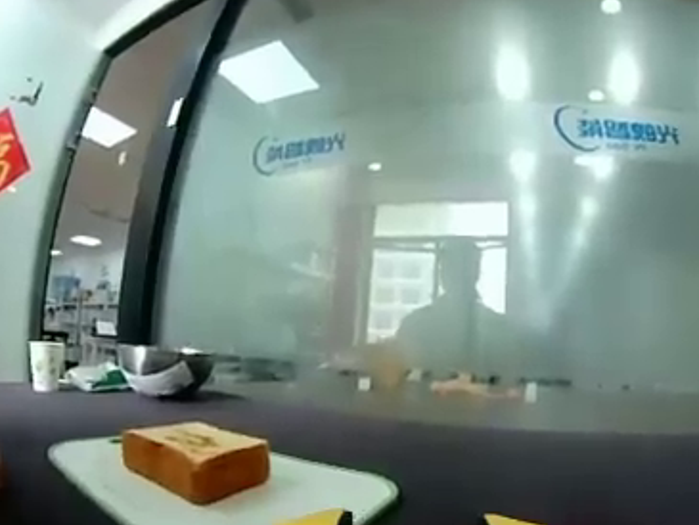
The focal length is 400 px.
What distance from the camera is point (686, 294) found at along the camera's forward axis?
0.51 metres

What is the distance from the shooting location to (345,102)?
0.82 metres

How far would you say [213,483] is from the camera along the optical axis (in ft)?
0.76

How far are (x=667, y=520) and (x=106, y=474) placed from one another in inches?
15.90

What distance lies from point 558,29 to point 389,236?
1.929 feet

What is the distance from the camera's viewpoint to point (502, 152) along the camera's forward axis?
0.67m

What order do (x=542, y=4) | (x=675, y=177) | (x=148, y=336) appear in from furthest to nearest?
(x=148, y=336)
(x=542, y=4)
(x=675, y=177)

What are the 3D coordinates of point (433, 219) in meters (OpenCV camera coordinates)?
(0.145, -0.077, 0.696)

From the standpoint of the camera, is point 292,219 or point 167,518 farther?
point 292,219

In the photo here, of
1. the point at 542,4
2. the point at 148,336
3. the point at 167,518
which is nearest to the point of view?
the point at 167,518

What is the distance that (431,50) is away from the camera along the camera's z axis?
0.77 meters

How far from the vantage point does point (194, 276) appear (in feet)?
2.86

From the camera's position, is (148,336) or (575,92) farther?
(148,336)

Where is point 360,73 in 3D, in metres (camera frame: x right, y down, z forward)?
(0.013, -0.415, 0.821)

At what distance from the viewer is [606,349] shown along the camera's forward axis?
0.55 m

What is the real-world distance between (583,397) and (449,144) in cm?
50.5

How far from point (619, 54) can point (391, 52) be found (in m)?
0.49

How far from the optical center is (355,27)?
86.1 cm

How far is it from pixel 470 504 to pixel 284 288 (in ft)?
1.93

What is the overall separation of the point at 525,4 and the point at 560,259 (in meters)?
0.60

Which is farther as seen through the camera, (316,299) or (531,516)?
(316,299)

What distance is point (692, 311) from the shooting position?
496 mm

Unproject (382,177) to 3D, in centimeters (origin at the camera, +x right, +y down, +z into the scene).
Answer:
(5.8, -16.1, 74.9)
